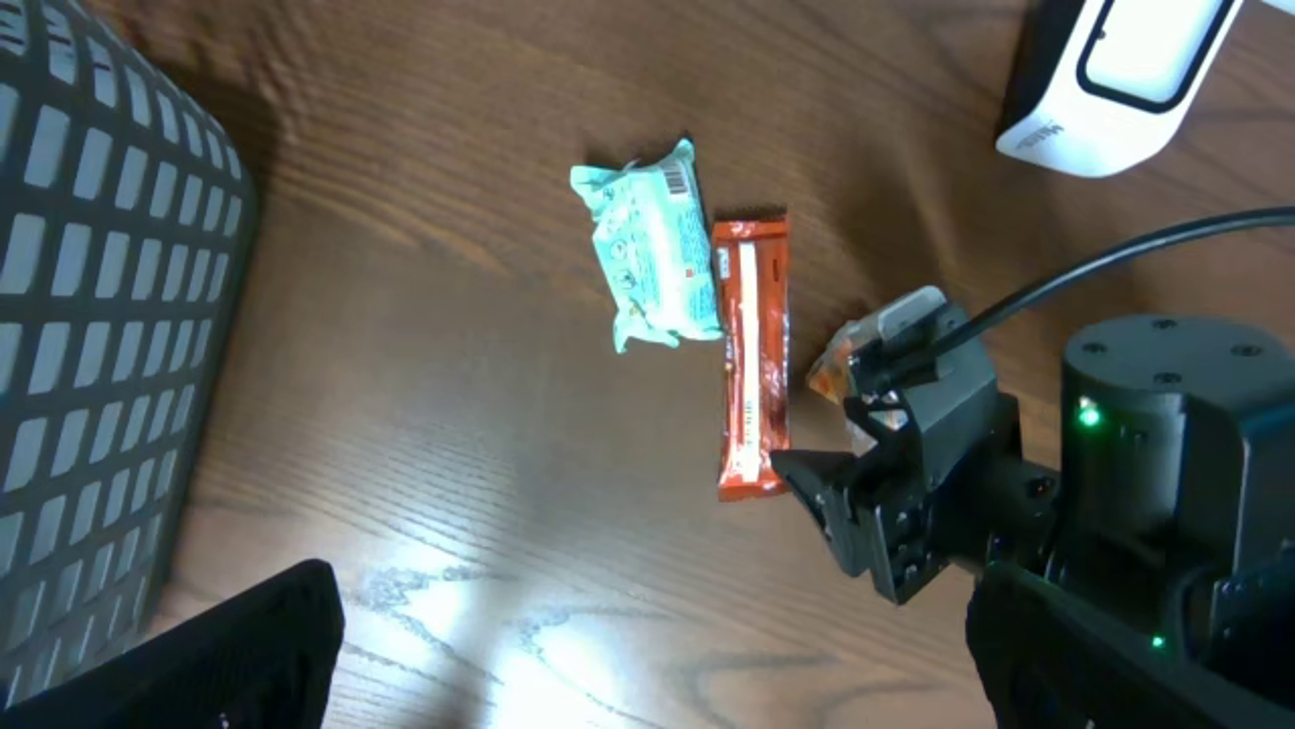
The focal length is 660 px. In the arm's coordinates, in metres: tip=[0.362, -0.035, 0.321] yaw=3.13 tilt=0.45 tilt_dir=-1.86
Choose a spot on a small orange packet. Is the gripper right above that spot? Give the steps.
Small orange packet: at (753, 241)
Where the gripper would land: (581, 402)
Gap right in the image ≈ 0.106 m
Gap up in the image ≈ 0.103 m
Image right, in the arm's axes = (cos(yaw), sin(yaw)) = (cos(3.13), sin(3.13)) = (-1.000, 0.012)
Image up, in the arm's axes = (-sin(yaw), cos(yaw)) = (-0.012, -1.000)
Move = gap right · image right + gap up · image up = 0.106 · (-1.000, 0.012) + 0.103 · (-0.012, -1.000) = (-0.107, -0.102) m
New position = tip + move = (0.362, -0.035) + (-0.107, -0.102) = (0.255, -0.137) m
Distance to move = √((-0.107)² + (-0.102)²) = 0.148 m
Lined up (within 0.02 m)? 0.148 ≥ 0.02, so no
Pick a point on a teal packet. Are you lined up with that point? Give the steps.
Teal packet: at (640, 199)
Where the gripper would land: (581, 402)
Gap right in the image ≈ 0.032 m
Gap up in the image ≈ 0.123 m
Image right, in the arm's axes = (cos(yaw), sin(yaw)) = (cos(3.13), sin(3.13)) = (-1.000, 0.012)
Image up, in the arm's axes = (-sin(yaw), cos(yaw)) = (-0.012, -1.000)
Move = gap right · image right + gap up · image up = 0.032 · (-1.000, 0.012) + 0.123 · (-0.012, -1.000) = (-0.033, -0.123) m
New position = tip + move = (0.362, -0.035) + (-0.033, -0.123) = (0.329, -0.158) m
Distance to move = √((-0.033)² + (-0.123)²) = 0.127 m
Lined up (within 0.02 m)? 0.127 ≥ 0.02, so no
